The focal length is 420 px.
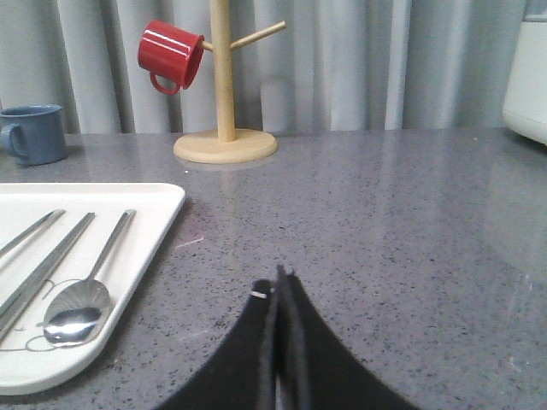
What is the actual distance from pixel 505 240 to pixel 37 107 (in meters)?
0.584

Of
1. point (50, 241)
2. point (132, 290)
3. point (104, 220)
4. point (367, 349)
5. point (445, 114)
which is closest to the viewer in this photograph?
point (367, 349)

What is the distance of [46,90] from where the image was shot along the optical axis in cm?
69.1

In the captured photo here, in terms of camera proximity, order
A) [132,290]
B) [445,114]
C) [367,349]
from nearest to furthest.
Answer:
[367,349] → [132,290] → [445,114]

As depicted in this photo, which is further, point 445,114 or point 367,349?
point 445,114

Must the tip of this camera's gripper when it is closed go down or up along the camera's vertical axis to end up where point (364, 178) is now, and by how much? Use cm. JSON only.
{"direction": "up", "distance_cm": 5.1}

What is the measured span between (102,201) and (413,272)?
30.8 centimetres

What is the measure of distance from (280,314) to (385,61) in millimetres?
648

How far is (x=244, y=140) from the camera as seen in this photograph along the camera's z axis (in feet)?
2.013

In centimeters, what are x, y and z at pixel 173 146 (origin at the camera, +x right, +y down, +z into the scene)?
(-14.5, -7.2, 62.7)

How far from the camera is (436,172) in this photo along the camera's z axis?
50.3 cm

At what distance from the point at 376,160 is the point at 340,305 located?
31.5cm

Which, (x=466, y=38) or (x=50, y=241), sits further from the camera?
(x=466, y=38)

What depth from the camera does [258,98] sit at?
2.292 ft

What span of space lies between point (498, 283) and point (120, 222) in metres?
0.306

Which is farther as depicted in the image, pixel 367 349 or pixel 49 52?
pixel 49 52

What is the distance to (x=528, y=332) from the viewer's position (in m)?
0.246

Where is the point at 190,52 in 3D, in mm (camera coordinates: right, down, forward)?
(-102, -181, 536)

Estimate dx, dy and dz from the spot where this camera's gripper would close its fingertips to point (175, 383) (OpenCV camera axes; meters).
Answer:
(-0.051, 0.064, 0.099)

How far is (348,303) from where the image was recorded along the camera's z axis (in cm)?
27.3

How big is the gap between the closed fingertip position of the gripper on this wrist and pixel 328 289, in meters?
0.178

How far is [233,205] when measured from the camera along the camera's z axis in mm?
422

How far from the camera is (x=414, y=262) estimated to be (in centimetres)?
31.8

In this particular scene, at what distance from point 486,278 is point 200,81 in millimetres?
510

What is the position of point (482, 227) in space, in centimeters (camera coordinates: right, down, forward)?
(18.4, 2.8, 36.8)

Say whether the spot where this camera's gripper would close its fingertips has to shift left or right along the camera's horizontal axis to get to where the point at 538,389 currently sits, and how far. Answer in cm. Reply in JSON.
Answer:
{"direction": "right", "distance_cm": 12.9}

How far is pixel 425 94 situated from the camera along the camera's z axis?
69.0 centimetres
